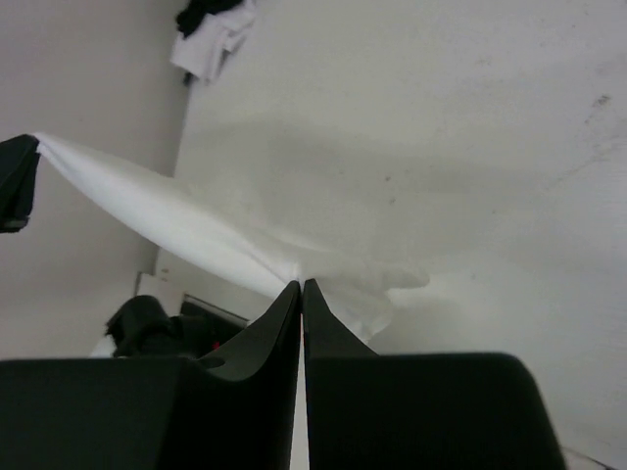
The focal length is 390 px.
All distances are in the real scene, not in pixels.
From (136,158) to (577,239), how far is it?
2.576ft

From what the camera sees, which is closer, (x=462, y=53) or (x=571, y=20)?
(x=571, y=20)

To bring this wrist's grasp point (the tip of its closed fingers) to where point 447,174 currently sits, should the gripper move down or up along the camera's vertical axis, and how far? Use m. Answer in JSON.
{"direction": "up", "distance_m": 0.083}

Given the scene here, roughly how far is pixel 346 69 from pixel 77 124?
53.1cm

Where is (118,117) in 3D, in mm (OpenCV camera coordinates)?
(-396, -242, 767)

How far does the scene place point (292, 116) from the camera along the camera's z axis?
1.863 ft

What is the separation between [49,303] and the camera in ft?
2.34

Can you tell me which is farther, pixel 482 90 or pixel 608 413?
pixel 482 90

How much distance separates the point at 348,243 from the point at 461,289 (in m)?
0.15

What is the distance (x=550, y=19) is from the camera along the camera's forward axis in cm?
33.9

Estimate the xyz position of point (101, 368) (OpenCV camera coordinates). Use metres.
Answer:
(-0.019, 0.012, 0.034)

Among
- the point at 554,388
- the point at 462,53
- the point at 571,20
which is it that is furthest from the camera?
the point at 462,53

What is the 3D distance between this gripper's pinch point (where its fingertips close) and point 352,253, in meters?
0.31

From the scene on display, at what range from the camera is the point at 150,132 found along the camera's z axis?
0.82 m

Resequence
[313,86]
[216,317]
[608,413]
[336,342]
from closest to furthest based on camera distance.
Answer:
[336,342] < [608,413] < [313,86] < [216,317]

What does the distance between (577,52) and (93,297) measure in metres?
0.85

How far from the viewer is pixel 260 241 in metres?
0.18

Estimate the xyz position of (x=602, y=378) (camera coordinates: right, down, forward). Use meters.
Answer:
(0.208, 0.102, 0.276)

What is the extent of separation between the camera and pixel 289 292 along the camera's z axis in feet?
0.43

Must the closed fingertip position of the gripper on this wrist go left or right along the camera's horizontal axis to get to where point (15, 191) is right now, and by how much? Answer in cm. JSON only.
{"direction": "left", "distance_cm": 27.8}

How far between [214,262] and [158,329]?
1.208 feet

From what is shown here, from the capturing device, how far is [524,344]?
0.31m

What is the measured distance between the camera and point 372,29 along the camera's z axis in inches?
19.07

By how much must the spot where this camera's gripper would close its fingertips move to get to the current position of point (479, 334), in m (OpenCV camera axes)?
(0.151, 0.066, 0.190)

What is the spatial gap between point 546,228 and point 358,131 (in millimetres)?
244

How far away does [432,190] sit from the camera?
39.3 cm

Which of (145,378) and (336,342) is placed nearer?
(145,378)
